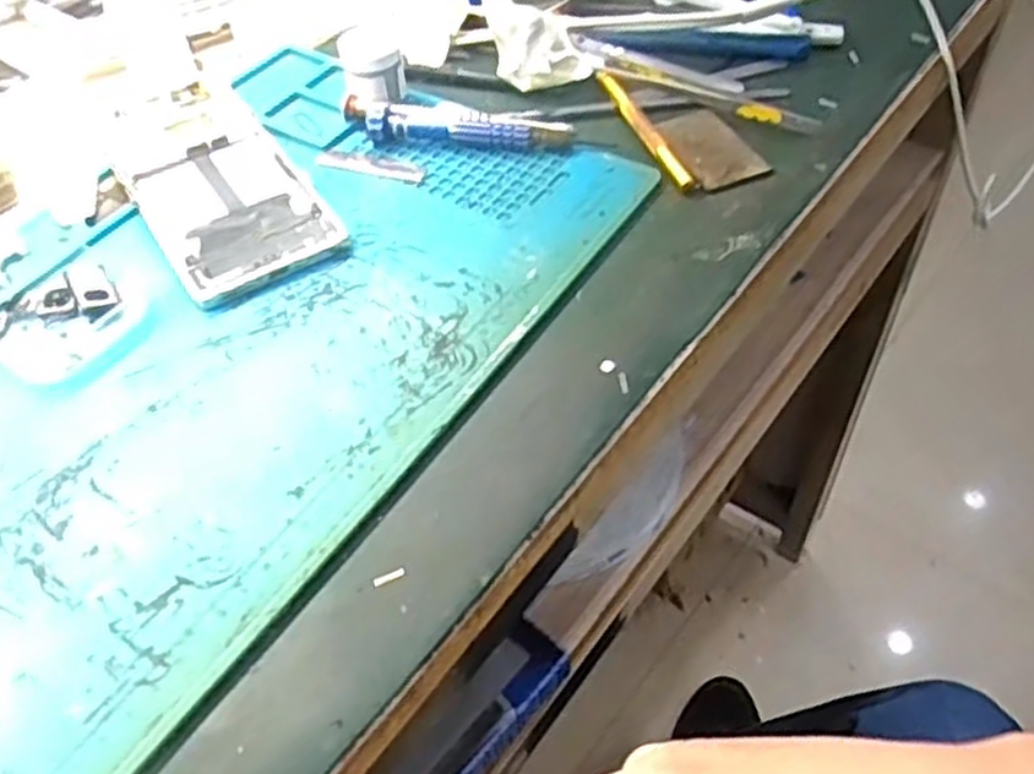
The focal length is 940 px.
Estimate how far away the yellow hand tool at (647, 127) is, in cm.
47.8
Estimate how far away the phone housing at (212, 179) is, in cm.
45.9
